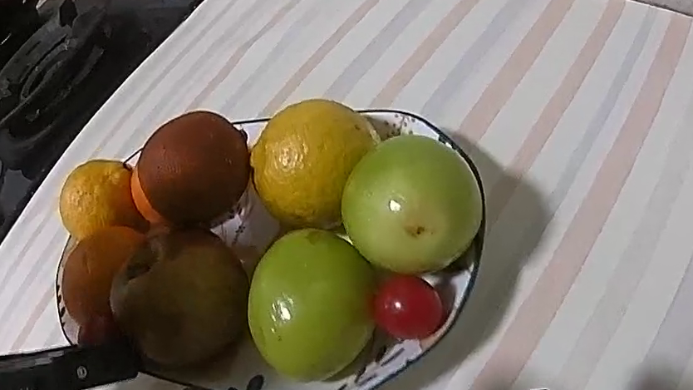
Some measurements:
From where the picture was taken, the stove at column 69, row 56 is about 460 mm away.
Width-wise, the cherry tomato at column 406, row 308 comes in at 27 mm.
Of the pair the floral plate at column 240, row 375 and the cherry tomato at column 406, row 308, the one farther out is the floral plate.
